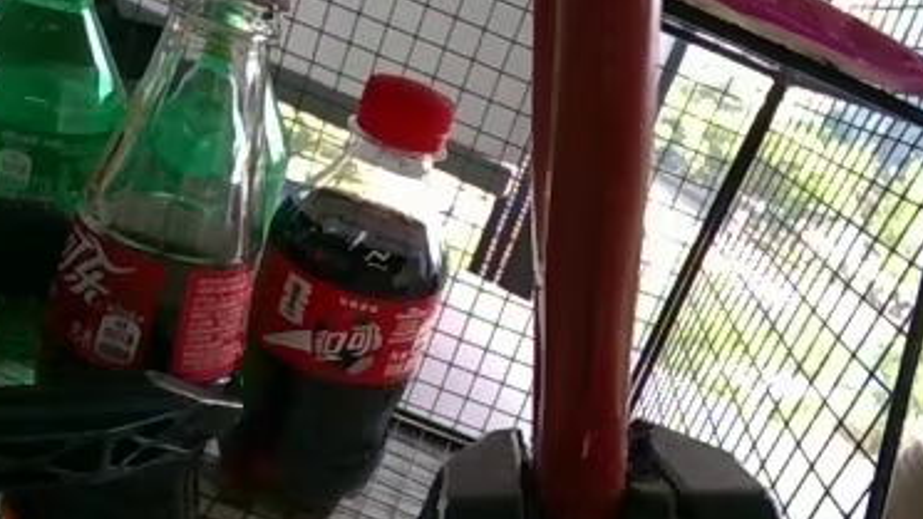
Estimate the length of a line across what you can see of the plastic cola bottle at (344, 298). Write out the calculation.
True size ≈ 14.6 cm
Endpoints: (276, 505), (417, 83)
Size in the image = √((417 − 276)² + (505 − 83)²) = 445 px
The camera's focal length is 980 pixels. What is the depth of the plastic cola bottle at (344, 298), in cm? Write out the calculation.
Depth = focal length × true size / size in the image = 980 × 14.6 / 445 = 32.2 cm
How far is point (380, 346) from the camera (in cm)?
30.6
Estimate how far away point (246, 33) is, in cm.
24.9
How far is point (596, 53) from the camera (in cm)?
6.8
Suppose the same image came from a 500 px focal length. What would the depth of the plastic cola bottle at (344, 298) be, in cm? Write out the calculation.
Depth = focal length × true size / size in the image = 500 × 14.6 / 445 = 16.4 cm
